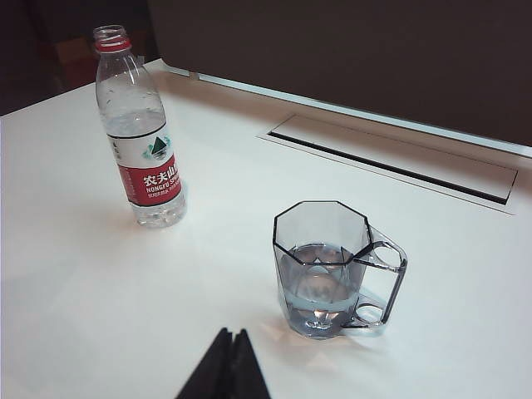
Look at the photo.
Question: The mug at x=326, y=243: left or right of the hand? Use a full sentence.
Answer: Relative to the gripper, the mug is on the right.

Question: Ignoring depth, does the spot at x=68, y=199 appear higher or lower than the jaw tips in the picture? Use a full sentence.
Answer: The spot at x=68, y=199 is higher in the picture.

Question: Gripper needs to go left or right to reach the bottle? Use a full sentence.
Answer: The lateral correction needed for the bottle is to the left.

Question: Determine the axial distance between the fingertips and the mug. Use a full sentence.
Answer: For the fingertips to be even with the mug, the arm must advance 21.8 cm.

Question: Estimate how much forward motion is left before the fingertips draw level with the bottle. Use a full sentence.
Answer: Projected onto the approach axis, the distance from the fingertips to the bottle comes to 31.1 cm.

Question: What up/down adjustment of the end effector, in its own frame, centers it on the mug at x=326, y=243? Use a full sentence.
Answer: The up/down move of the end effector in its own frame that lines it up with the mug at x=326, y=243 is 13.9 cm down.

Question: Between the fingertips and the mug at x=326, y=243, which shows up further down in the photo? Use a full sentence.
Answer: In the photo, the fingertips appear further down.

